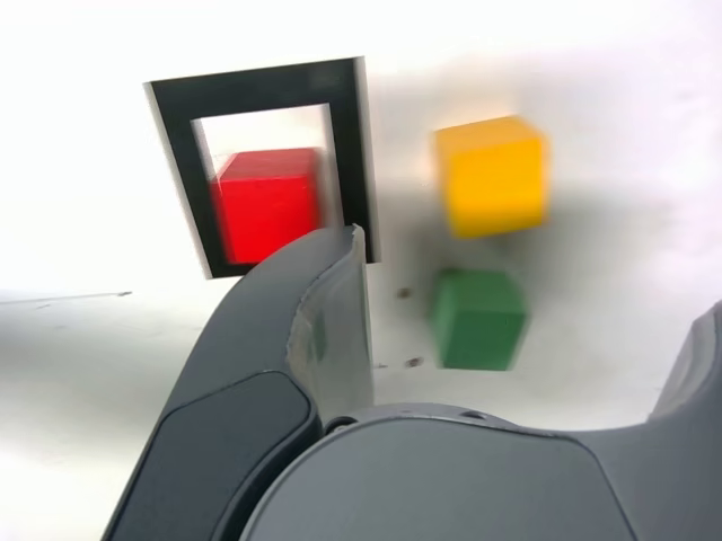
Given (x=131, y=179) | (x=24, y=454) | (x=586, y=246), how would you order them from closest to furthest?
(x=131, y=179) < (x=586, y=246) < (x=24, y=454)

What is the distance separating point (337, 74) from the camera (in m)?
0.197

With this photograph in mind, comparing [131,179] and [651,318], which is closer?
[131,179]

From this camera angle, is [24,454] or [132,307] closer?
[132,307]

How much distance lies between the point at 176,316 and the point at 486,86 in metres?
0.213

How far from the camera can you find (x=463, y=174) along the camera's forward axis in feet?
0.616

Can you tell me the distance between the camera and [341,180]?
0.223m

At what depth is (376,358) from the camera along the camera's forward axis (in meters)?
0.285

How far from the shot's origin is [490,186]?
19.1 cm

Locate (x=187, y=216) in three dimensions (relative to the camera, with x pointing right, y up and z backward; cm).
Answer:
(-9.0, 2.9, -23.2)

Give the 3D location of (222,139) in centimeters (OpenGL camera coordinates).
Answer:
(-6.5, 6.4, -21.2)

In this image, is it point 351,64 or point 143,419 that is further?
point 143,419

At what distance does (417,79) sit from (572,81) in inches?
2.80

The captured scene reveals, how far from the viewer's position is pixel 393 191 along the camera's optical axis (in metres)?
0.226

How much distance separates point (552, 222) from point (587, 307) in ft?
0.217

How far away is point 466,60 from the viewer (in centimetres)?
19.5

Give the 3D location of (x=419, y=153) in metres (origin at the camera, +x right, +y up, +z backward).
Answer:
(0.030, 0.058, -0.217)

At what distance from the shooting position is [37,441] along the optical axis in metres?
0.326

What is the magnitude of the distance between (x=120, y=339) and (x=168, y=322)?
3.6cm

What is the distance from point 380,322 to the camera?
0.886ft

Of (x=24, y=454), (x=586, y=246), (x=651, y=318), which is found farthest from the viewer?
(x=24, y=454)

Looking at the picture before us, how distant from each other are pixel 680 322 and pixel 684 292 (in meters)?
0.024
